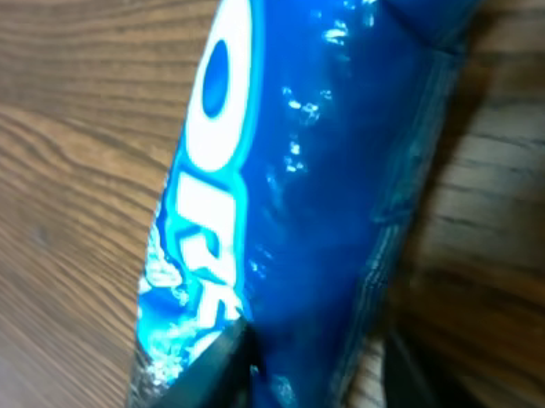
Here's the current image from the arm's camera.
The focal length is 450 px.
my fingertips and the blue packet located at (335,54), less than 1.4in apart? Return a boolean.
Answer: False
